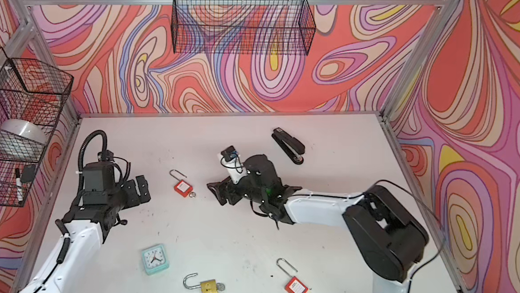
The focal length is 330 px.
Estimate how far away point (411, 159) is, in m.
1.14
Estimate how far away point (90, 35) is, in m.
1.03
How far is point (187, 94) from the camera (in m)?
1.21
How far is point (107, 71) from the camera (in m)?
1.13
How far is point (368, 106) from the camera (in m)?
1.29
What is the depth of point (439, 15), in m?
0.96
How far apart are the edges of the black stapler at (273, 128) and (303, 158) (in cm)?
14.8
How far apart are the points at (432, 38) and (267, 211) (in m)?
0.79
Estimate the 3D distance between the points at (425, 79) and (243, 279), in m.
0.86
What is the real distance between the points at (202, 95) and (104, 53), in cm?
36.7
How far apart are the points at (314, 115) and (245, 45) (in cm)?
40.4
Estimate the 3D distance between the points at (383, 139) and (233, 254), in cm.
70.1
